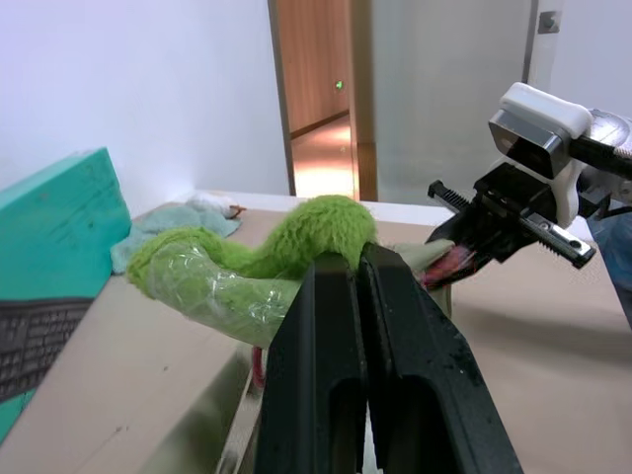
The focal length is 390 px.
**Question:** Distance of the spot at pixel (x=462, y=365) from the lens? Roughly is fine. Tell me briefly.
**Answer:** Around 61 mm.

**Question:** The spot at pixel (x=77, y=321) is how far from the camera? Roughly is fine. Tell me briefly.
**Answer:** 435 mm or so.

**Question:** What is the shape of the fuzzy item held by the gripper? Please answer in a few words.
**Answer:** Elongated and curved

**Question:** Is the distance from the camera to the green plush keychain at (x=287, y=253) greater than the distance to the spot at pixel (x=267, y=39)? Write 1 for yes and 0 for no.
**Answer:** 0

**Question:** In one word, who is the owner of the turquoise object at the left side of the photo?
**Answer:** Unknown

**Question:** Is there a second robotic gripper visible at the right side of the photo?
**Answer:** Yes, a second robotic gripper is visible at the right side.

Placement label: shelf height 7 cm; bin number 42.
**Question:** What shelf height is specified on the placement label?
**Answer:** The specified shelf height is 7 cm.

